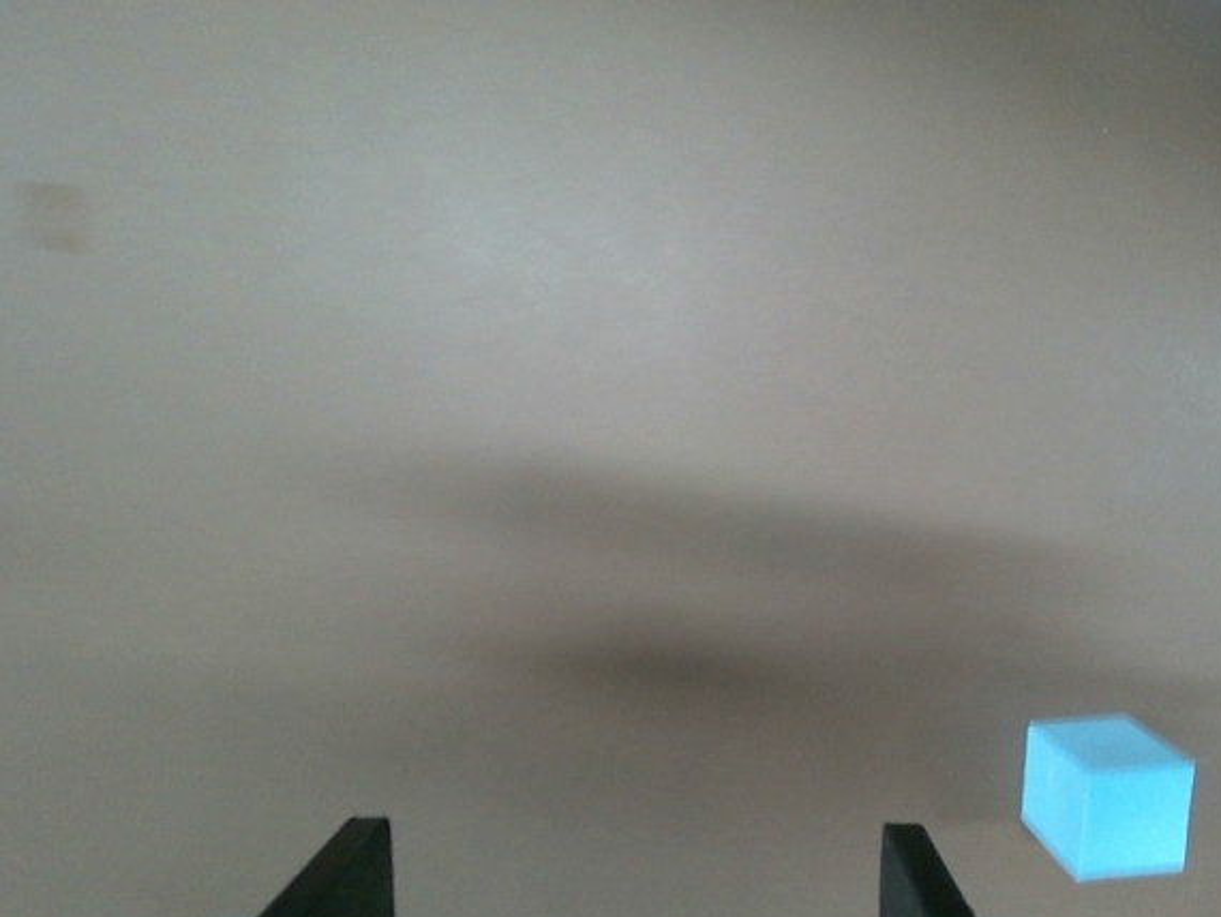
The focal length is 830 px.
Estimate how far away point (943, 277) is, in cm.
41.6
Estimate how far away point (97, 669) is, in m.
0.417
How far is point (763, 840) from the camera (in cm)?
47.8
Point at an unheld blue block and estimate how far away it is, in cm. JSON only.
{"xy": [1106, 783], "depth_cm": 39.1}
